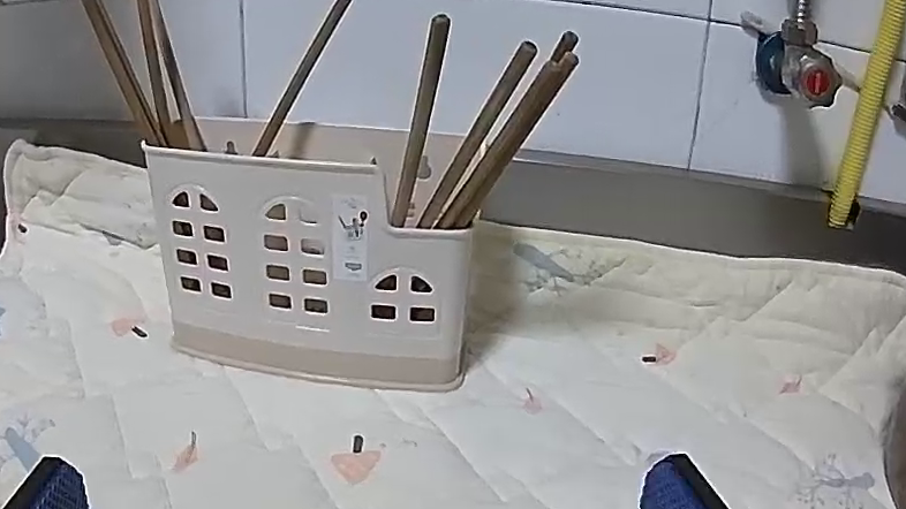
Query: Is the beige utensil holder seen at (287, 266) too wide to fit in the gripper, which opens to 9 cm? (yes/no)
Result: yes
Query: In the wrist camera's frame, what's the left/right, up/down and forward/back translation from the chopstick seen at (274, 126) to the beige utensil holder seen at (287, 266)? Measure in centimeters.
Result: 0.9 right, then 8.3 down, then 0.6 back
